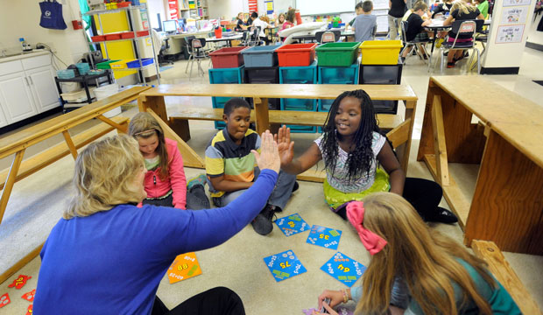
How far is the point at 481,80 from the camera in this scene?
246 centimetres

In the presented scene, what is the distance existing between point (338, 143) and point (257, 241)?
814 millimetres

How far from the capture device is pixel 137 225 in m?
0.92

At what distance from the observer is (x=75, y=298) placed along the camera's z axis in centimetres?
89

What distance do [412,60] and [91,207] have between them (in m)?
8.33

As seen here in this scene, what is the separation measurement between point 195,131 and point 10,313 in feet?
9.10

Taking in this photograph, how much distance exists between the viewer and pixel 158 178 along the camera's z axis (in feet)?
7.43

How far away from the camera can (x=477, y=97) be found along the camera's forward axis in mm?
2059

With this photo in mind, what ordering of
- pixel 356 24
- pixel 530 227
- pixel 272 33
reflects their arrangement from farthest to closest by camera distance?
pixel 272 33
pixel 356 24
pixel 530 227

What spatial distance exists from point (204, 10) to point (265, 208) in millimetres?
11658

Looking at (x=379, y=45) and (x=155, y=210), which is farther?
(x=379, y=45)

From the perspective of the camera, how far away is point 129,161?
1.03 meters

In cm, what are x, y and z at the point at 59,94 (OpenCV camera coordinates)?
(-323, -96, 512)

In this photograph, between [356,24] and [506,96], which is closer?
[506,96]

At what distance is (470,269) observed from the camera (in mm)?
992

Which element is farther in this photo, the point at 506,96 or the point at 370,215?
the point at 506,96

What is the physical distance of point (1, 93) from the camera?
4.50 metres

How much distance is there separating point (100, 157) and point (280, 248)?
135 cm

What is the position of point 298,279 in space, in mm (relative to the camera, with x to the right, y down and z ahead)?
(146, 668, 1830)

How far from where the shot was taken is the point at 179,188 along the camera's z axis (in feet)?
7.38

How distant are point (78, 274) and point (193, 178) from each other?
1.93 meters

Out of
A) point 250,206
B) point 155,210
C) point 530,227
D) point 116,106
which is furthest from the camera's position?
point 116,106

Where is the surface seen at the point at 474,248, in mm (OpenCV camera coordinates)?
(1152, 520, 1902)
